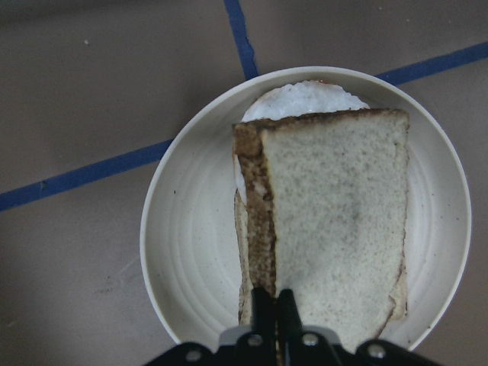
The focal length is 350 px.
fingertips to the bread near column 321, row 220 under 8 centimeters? yes
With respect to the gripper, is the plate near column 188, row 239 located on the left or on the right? left
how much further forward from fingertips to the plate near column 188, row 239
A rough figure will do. approximately 6 centimeters
